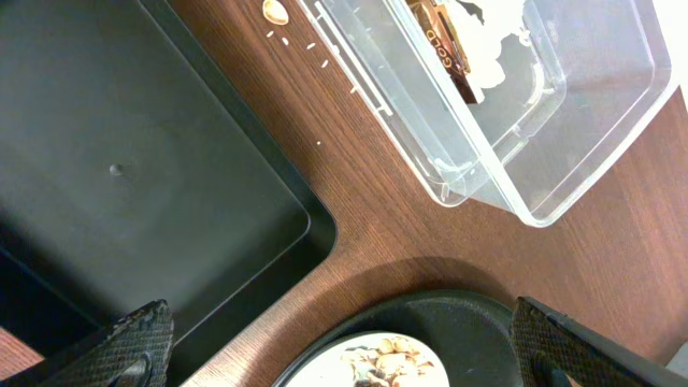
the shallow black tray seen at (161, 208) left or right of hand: left
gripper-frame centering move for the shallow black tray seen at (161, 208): left 131 millimeters; down 46 millimeters
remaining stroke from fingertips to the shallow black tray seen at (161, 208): 148 millimeters
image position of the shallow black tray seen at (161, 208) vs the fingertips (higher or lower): higher
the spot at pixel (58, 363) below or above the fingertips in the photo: below
